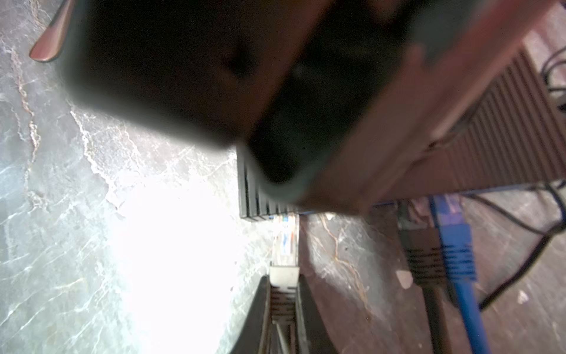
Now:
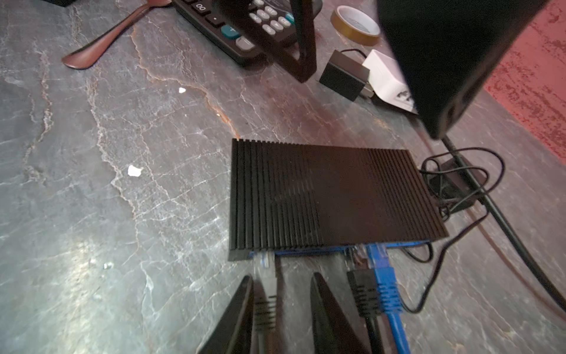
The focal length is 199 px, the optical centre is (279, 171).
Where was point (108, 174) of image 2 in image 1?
[101, 187]
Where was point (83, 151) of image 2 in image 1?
[73, 165]
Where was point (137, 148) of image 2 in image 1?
[124, 150]
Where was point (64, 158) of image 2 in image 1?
[58, 176]
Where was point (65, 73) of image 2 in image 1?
[38, 71]
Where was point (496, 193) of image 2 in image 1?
out of view
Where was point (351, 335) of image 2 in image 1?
on the gripper
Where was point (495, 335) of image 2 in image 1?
out of view
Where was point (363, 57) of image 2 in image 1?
out of view
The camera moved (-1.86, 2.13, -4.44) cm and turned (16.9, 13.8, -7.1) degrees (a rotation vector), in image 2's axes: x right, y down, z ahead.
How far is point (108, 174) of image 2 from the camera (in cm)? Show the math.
Match in image 1: (101, 187)
Lens distortion: small
Without the rotation = (101, 187) rotated by (-16.9, -13.8, 7.1) degrees = (-35, 230)
Disparity in x = -35 - 108 = -143 px
Pixels from centre = -35 - 279 = -314 px
Depth = (focal length · move right - pixels from centre · move ahead) / disparity = (199 · (-1.86) - (-314) · (-4.44)) / (-143) = (-370.14 - 1394.16) / (-143) = -1764.3 / (-143) = 12.3 cm
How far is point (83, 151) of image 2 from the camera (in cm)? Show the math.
Match in image 1: (73, 165)
Lens distortion: small
Without the rotation = (73, 165) rotated by (-16.9, -13.8, 7.1) degrees = (-69, 194)
Disparity in x = -69 - 83 = -152 px
Pixels from centre = -69 - 279 = -348 px
Depth = (focal length · move right - pixels from centre · move ahead) / disparity = (199 · (-1.86) - (-348) · (-4.44)) / (-152) = (-370.14 - 1545.12) / (-152) = -1915.26 / (-152) = 12.6 cm
